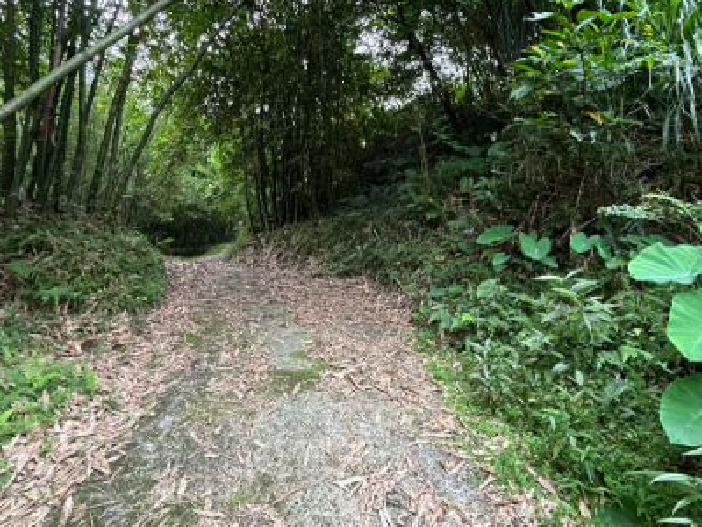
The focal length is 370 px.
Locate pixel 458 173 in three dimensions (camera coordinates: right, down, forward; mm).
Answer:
(1042, -882, 3408)

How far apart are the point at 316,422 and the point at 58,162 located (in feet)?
8.65

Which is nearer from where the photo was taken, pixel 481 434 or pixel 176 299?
pixel 481 434

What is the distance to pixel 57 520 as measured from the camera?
4.20ft

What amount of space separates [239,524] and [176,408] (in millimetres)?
705

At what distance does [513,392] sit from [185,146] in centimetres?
579

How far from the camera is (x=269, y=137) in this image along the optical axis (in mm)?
4952

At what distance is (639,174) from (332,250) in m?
2.85

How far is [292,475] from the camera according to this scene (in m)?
1.45

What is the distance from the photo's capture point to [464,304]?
2342 mm

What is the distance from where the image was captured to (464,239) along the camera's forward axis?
278 cm

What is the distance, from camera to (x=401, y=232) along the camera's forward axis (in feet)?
11.8

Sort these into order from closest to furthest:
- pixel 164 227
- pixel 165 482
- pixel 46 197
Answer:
pixel 165 482, pixel 46 197, pixel 164 227

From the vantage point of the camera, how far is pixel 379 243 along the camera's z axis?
363 cm

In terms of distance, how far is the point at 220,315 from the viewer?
9.42ft

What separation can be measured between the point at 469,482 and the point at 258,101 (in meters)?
4.64

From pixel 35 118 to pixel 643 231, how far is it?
151 inches

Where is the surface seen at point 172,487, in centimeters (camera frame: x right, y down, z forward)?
(-60, 75, 139)

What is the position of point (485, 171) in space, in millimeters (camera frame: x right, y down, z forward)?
(1230, -856, 3235)

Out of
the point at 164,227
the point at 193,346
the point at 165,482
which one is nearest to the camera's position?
the point at 165,482

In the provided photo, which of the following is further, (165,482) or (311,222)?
(311,222)

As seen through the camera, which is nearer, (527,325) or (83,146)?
(527,325)

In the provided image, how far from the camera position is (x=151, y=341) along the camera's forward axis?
7.77ft
